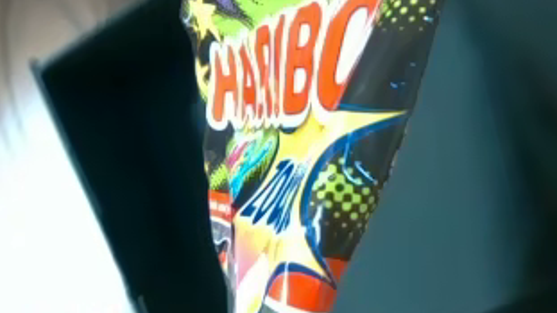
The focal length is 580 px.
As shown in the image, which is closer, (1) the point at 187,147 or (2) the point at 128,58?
(2) the point at 128,58

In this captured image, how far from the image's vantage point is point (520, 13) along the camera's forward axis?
0.273m

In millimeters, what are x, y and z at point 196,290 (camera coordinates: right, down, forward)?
(-43, 69, 296)

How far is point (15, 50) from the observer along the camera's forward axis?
364mm

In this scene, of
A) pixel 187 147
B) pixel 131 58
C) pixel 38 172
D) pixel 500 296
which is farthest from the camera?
pixel 38 172

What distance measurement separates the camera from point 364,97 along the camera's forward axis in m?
0.071

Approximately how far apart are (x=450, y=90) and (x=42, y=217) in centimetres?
25.0

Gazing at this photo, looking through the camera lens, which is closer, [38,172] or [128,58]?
[128,58]

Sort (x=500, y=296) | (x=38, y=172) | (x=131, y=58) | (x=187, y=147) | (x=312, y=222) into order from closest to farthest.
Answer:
(x=312, y=222)
(x=500, y=296)
(x=131, y=58)
(x=187, y=147)
(x=38, y=172)

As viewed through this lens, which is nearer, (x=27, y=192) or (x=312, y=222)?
(x=312, y=222)

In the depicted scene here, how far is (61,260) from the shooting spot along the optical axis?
349 millimetres

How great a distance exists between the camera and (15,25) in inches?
14.35

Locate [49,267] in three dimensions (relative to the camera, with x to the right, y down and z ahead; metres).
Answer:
(-0.142, 0.069, 0.351)

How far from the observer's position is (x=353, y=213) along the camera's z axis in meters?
0.072

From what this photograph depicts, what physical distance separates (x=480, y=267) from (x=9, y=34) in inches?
12.25

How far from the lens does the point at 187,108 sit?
1.062 ft

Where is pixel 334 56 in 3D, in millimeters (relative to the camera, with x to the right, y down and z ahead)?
(7, -13, 76)

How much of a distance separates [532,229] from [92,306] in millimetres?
245

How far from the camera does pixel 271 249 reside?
80 mm

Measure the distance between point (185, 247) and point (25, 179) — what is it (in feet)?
0.410

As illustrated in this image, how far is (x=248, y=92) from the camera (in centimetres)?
9.5

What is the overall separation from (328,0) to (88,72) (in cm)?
23.2

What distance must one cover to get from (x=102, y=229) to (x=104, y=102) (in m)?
0.082
